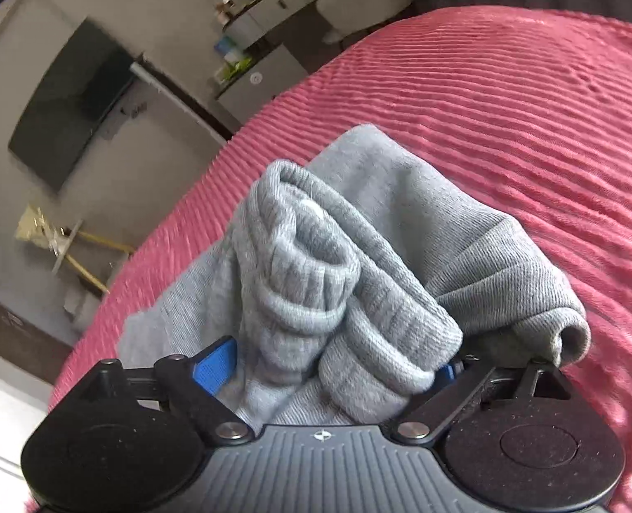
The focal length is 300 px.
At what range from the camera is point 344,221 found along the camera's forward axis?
13.9cm

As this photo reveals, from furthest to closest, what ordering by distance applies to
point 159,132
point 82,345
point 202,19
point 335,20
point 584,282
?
point 159,132, point 202,19, point 335,20, point 82,345, point 584,282

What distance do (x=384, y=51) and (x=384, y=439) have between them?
1.810 ft

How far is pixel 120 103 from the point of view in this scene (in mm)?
1517

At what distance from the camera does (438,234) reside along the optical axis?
0.161 metres

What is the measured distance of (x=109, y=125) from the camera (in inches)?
61.70

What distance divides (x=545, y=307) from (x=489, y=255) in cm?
3.9

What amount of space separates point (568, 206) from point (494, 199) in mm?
54

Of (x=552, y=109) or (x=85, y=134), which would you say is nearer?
(x=552, y=109)

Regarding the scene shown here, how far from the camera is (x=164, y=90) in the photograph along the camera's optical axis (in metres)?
1.347

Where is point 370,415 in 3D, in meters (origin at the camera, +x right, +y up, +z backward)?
(0.021, -0.062, -0.110)

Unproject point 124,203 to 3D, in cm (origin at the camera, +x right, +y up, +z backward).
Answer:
(-133.1, 38.3, -187.2)

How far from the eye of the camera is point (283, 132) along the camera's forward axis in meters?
0.477

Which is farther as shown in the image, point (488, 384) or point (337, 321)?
point (337, 321)

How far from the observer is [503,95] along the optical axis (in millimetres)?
227

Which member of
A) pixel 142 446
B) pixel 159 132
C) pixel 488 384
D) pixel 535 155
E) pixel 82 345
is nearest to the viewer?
pixel 142 446

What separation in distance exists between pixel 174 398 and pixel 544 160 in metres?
0.244

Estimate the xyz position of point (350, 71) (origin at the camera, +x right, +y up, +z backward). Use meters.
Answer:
(0.056, 0.310, -0.456)

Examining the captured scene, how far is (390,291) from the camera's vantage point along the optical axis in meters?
0.115

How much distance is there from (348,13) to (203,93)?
95.4 centimetres

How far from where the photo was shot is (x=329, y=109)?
16.45 inches

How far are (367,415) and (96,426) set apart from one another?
0.315 ft
